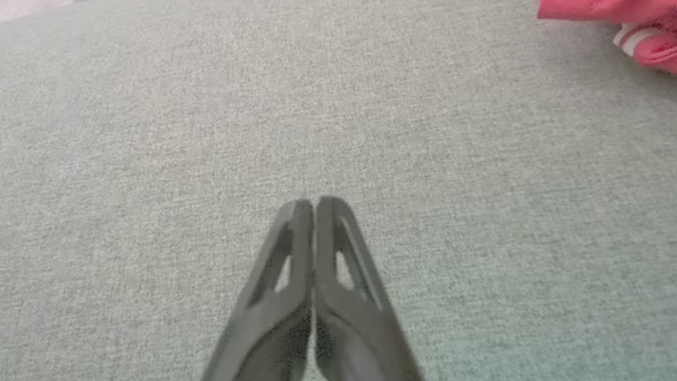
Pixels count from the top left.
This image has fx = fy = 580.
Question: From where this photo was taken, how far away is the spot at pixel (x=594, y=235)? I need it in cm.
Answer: I'd estimate 18.2 cm.

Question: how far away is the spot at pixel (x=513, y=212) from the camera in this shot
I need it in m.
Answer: Estimated at 0.192 m.

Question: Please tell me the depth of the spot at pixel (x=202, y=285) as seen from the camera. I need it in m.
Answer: Somewhere near 0.192 m.

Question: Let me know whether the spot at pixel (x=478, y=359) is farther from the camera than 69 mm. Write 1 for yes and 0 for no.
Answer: 1

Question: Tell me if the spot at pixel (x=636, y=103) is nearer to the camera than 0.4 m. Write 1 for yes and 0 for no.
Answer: 1

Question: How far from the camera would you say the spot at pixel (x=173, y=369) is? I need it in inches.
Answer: Approximately 6.9 in.

